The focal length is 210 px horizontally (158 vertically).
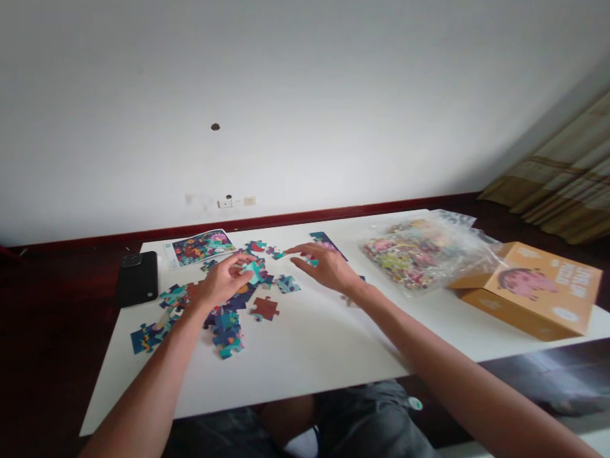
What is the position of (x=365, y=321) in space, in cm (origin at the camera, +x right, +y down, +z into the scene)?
(10.4, 22.6, 44.5)

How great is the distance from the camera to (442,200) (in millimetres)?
2156

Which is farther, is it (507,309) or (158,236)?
(158,236)

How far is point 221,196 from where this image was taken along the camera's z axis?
131.7cm

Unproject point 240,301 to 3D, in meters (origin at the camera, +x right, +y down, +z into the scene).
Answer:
(-0.132, 0.200, 0.422)

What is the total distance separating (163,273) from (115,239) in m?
1.742

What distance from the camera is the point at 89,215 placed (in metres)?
1.128

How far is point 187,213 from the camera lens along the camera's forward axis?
134.9 cm

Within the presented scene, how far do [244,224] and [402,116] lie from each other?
1.316 m

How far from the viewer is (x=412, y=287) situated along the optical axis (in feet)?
1.697

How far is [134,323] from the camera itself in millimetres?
341

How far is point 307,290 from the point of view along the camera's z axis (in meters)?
0.475

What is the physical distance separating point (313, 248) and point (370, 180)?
4.367 ft

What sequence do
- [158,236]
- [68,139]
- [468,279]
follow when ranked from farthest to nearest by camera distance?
[158,236] → [68,139] → [468,279]

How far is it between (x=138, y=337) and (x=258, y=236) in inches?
15.59

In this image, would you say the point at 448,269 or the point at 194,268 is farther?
the point at 448,269

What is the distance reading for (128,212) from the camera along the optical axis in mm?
1198

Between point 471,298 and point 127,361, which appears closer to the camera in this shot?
point 127,361

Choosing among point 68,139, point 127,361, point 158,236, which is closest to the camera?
point 127,361

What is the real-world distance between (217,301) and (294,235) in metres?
0.329

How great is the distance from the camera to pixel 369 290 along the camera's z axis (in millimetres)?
404

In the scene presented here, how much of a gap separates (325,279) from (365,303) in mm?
75

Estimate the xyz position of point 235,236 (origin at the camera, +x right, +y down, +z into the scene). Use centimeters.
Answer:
(-20.2, 2.8, 58.4)
